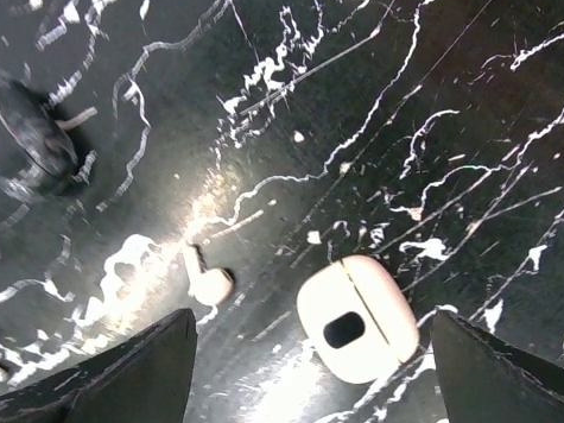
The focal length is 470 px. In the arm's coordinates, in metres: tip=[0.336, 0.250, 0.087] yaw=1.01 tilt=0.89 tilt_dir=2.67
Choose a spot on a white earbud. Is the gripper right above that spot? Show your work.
White earbud: at (211, 285)
Going straight down, the gripper lands at: (325, 305)
Offset right in the picture ≈ -0.055 m
Offset up in the picture ≈ 0.008 m
Picture right, in the arm's axes = (cos(yaw), sin(yaw)) = (cos(1.01), sin(1.01)) = (0.532, 0.847)
Picture up, in the arm's axes = (-sin(yaw), cos(yaw)) = (-0.847, 0.532)
Move = offset right × picture right + offset up × picture up = -0.055 × (0.532, 0.847) + 0.008 × (-0.847, 0.532) = (-0.036, -0.042) m
New position = tip + move = (0.336, 0.250) + (-0.036, -0.042) = (0.300, 0.208) m
Length of the move = √((-0.036)² + (-0.042)²) = 0.055 m
Lined up (within 0.02 m)? 0.055 ≥ 0.02, so no
